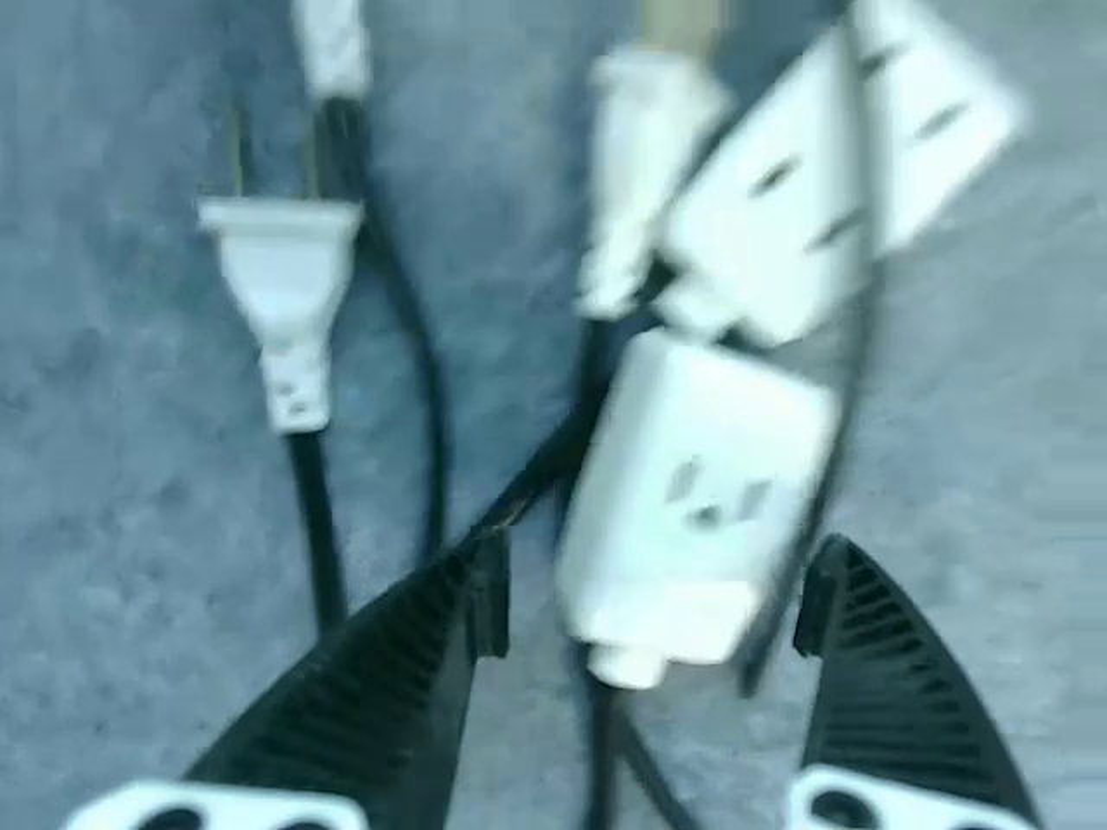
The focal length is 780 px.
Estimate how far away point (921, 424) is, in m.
0.136
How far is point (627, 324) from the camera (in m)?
0.133
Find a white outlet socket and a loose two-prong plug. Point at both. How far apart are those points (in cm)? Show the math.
White outlet socket: at (692, 493), depth ≈ 11.4 cm
Loose two-prong plug: at (277, 268), depth ≈ 12.4 cm
Gap in the image plane ≈ 7.3 cm
Depth gap = 12.4 − 11.4 = 1.0 cm
Distance = √(gap in the image plane² + depth gap²) = √(7.3² + 1.0²) = 7.4 cm
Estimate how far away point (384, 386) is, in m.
0.136
